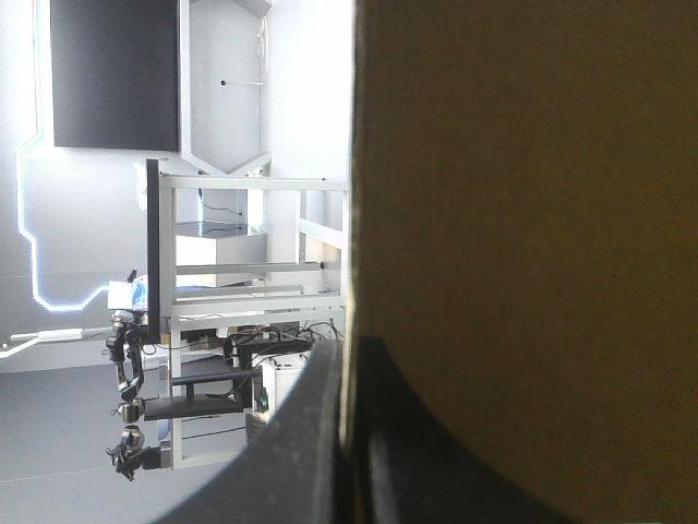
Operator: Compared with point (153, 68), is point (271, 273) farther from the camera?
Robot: Nope.
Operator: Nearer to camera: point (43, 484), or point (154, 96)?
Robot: Point (43, 484).
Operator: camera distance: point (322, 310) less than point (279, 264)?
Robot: Yep.
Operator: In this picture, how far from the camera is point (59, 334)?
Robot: 2.61 metres.
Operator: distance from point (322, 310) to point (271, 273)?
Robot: 0.78 metres.
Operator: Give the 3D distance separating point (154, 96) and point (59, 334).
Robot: 2.48 metres.
